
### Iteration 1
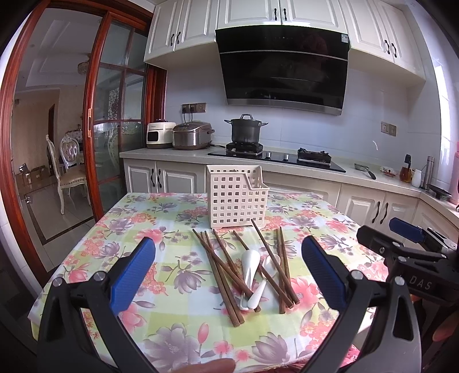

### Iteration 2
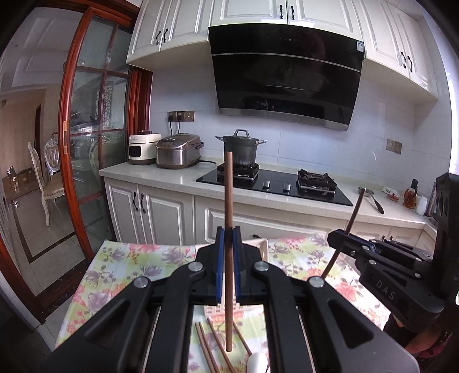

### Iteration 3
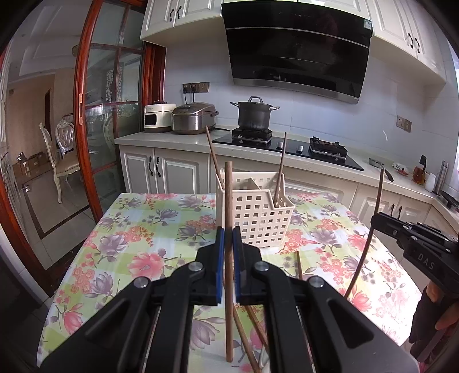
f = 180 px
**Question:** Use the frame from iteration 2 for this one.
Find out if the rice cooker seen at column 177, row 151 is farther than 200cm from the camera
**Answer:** No.

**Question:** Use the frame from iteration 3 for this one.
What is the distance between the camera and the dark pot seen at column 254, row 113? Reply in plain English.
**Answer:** Maybe 92.1cm.

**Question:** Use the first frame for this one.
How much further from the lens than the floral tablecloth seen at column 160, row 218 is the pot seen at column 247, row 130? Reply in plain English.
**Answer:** 60.5cm.

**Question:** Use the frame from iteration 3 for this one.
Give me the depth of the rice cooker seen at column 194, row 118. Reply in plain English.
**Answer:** I'd say 106.1cm.

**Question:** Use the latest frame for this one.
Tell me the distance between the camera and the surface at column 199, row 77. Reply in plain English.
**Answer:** The camera is 126.6cm from the surface at column 199, row 77.

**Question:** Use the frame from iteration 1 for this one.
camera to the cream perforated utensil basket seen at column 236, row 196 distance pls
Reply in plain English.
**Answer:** The cream perforated utensil basket seen at column 236, row 196 sits about 42.1cm away.

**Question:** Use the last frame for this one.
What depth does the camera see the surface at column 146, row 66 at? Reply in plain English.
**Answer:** Estimated at 121.4cm.

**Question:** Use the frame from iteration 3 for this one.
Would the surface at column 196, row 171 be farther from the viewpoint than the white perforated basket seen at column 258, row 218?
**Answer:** Yes.

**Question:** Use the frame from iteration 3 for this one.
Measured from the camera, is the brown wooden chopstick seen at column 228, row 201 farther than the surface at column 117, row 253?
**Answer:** No.

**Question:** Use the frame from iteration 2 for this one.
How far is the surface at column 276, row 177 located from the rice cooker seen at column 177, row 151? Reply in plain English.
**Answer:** ~62.4cm

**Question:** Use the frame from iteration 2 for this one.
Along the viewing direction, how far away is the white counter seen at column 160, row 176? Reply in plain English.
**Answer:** 94.8cm.

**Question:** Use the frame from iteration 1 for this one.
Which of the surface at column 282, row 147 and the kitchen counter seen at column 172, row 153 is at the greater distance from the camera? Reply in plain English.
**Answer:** The surface at column 282, row 147.

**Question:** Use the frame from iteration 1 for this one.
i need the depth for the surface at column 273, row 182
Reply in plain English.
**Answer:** The surface at column 273, row 182 sits about 89.4cm away.

